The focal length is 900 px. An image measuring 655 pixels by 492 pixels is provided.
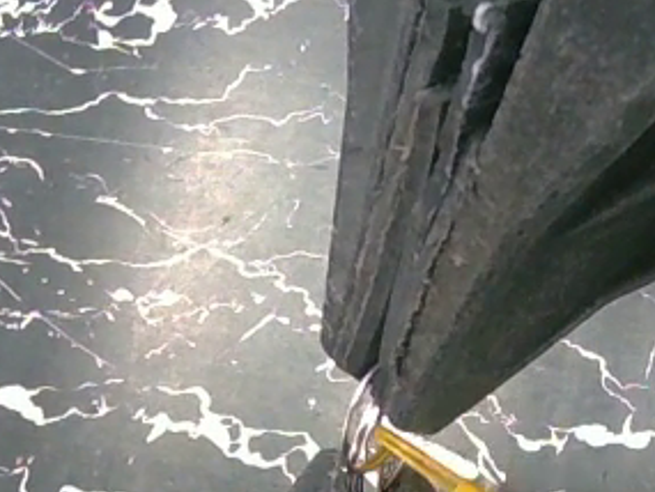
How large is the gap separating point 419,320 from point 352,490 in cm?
4.0

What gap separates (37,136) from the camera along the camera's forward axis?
1.454 feet

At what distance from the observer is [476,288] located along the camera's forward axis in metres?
0.085

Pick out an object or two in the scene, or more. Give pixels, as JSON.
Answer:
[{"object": "small silver metal keyring", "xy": [361, 426]}]

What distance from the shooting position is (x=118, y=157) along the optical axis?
0.430 meters

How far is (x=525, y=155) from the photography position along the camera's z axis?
0.244 ft

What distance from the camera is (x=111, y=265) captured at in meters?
0.418

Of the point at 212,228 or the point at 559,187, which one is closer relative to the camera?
the point at 559,187

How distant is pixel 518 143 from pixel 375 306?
0.033 metres

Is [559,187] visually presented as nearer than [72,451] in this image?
Yes

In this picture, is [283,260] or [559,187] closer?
[559,187]

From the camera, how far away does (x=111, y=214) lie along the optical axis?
424mm

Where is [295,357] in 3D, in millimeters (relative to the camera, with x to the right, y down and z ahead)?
(-13, 48, 386)

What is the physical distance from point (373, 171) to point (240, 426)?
308 mm

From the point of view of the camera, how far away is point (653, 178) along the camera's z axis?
8.4 centimetres

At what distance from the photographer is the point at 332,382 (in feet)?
1.244

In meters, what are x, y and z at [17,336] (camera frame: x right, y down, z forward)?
(-0.142, 0.042, 0.420)

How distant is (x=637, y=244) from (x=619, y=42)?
44 mm
